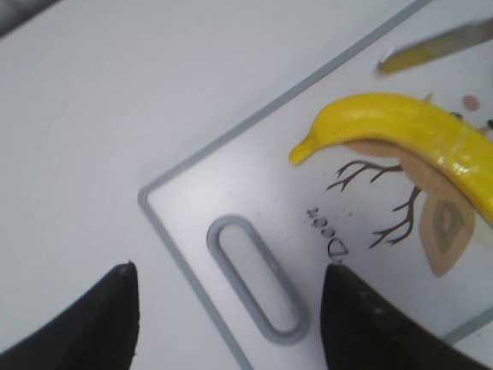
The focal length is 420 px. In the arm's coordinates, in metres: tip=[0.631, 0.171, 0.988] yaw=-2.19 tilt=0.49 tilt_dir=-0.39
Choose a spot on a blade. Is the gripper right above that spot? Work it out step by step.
Blade: pixel (469, 35)
Going straight down, the gripper lands at: (257, 259)
Error right in the image ≈ 0.161 m
Error up in the image ≈ 0.171 m
Image right, in the arm's axes = (cos(yaw), sin(yaw)) = (cos(-2.19), sin(-2.19)) = (-0.580, -0.814)
Image up, in the arm's axes = (-sin(yaw), cos(yaw)) = (0.814, -0.580)
Move = error right × image right + error up × image up = 0.161 × (-0.580, -0.814) + 0.171 × (0.814, -0.580) = (0.046, -0.230) m
Goal = tip + move = (0.631, 0.171) + (0.046, -0.230) = (0.677, -0.059) m
Length of the move = √(0.046² + (-0.230)²) = 0.235 m
Lined up (within 0.02 m)? 0.235 ≥ 0.02, so no
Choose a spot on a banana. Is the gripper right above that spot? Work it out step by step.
Banana: pixel (416, 125)
Going straight down, the gripper lands at: (257, 259)
Error right in the image ≈ 0.110 m
Error up in the image ≈ 0.094 m
Image right, in the arm's axes = (cos(yaw), sin(yaw)) = (cos(-2.19), sin(-2.19)) = (-0.580, -0.814)
Image up, in the arm's axes = (-sin(yaw), cos(yaw)) = (0.814, -0.580)
Move = error right × image right + error up × image up = 0.110 × (-0.580, -0.814) + 0.094 × (0.814, -0.580) = (0.013, -0.144) m
Goal = tip + move = (0.631, 0.171) + (0.013, -0.144) = (0.644, 0.027) m
Length of the move = √(0.013² + (-0.144)²) = 0.145 m
Lined up (within 0.02 m)? 0.145 ≥ 0.02, so no
